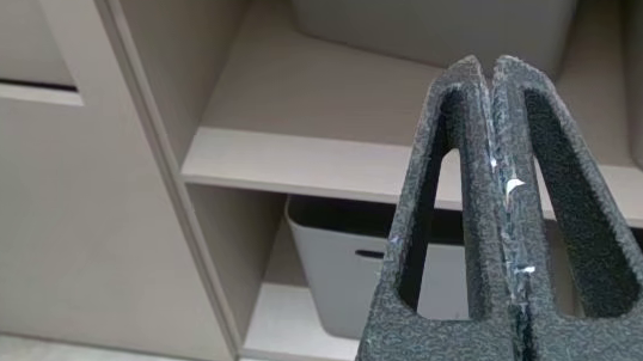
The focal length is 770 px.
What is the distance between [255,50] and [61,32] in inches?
12.38

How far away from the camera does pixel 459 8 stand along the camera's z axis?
82.7cm

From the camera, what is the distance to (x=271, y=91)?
93.0 centimetres

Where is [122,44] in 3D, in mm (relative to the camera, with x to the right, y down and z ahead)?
(-174, -122, 708)

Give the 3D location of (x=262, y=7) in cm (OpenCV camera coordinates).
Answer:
(-7.6, -23.0, 102.5)

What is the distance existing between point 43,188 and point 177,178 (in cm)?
15.9

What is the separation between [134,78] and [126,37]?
0.159 ft

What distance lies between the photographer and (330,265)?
3.269 ft

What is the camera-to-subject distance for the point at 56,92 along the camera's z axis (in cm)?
78.1

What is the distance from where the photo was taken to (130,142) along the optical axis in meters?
0.808

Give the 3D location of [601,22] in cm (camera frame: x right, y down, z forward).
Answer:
(36.0, -20.4, 95.0)

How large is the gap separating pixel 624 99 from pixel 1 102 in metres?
0.664

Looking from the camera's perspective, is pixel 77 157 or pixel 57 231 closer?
pixel 77 157

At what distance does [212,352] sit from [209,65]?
464 mm

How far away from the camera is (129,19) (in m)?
0.701

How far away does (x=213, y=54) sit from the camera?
913 millimetres

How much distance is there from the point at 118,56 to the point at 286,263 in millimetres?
609

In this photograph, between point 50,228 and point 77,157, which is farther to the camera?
point 50,228

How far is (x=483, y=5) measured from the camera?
81.1 cm

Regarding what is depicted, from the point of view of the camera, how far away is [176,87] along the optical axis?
2.705 ft
